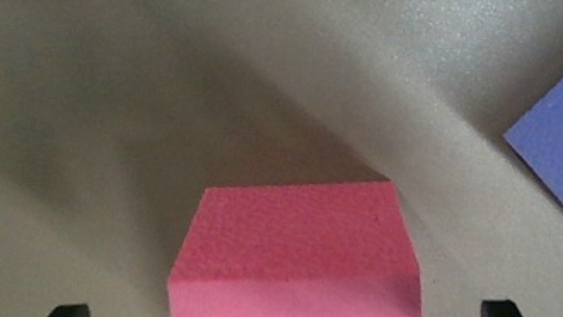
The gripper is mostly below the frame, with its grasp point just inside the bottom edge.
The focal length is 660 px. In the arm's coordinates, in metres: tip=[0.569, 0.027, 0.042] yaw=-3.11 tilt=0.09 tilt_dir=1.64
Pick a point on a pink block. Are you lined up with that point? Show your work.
Pink block: at (296, 304)
Going straight down, the gripper lands at: (287, 312)
Gap right in the image ≈ 0.002 m
Gap up in the image ≈ 0.007 m
Image right, in the arm's axes = (cos(yaw), sin(yaw)) = (cos(-3.11), sin(-3.11)) = (-1.000, -0.032)
Image up, in the arm's axes = (-sin(yaw), cos(yaw)) = (0.032, -1.000)
Move = gap right × image right + gap up × image up = 0.002 × (-1.000, -0.032) + 0.007 × (0.032, -1.000) = (-0.002, -0.007) m
New position = tip + move = (0.569, 0.027) + (-0.002, -0.007) = (0.567, 0.020) m
Length of the move = √((-0.002)² + (-0.007)²) = 0.007 m
Lined up (within 0.02 m)? 0.007 < 0.02, so yes
